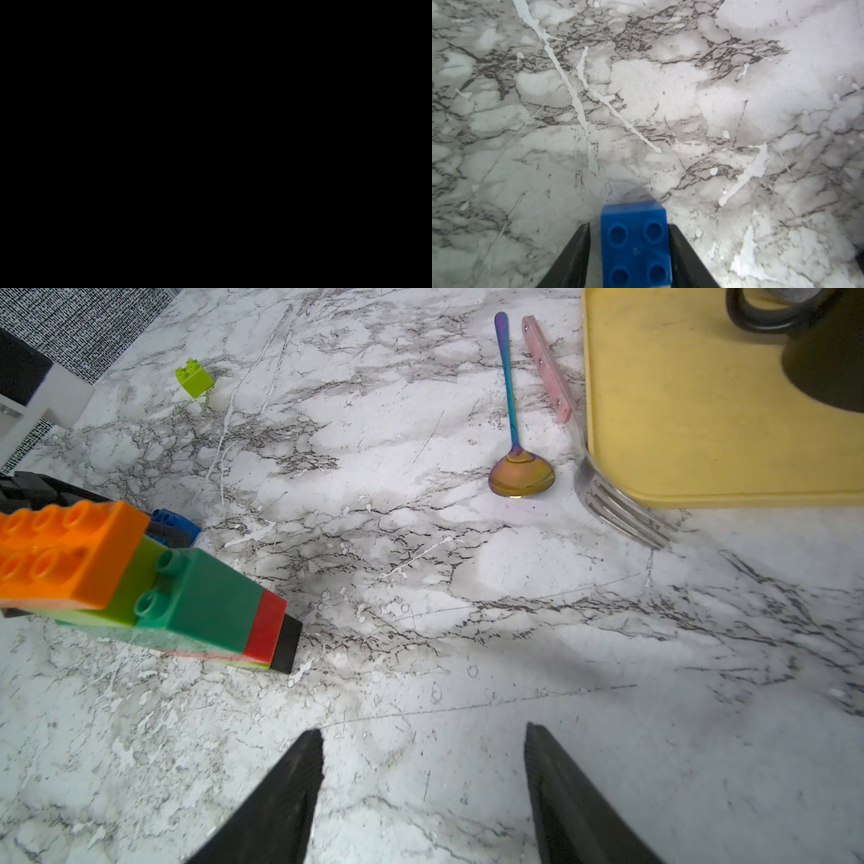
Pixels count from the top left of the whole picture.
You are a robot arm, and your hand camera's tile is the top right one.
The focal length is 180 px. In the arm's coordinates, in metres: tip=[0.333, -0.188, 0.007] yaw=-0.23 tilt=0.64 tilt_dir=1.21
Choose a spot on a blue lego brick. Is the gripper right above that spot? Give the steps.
Blue lego brick: pixel (635, 244)
Going straight down, the gripper lands at: (625, 232)
Offset right in the picture ≈ 0.003 m
Offset up in the picture ≈ 0.002 m
Picture right, in the arm's axes = (cos(yaw), sin(yaw)) = (cos(-0.23), sin(-0.23)) = (0.974, -0.228)
Picture up, in the arm's axes = (-sin(yaw), cos(yaw)) = (0.228, 0.974)
Move = offset right · picture right + offset up · picture up = 0.003 · (0.974, -0.228) + 0.002 · (0.228, 0.974) = (0.003, 0.001) m
Target = tip + move = (0.333, -0.188) + (0.003, 0.001) = (0.336, -0.187) m
Distance to move = √(0.003² + 0.001²) = 0.003 m
Lined up (within 0.02 m)? 0.003 < 0.02, so yes
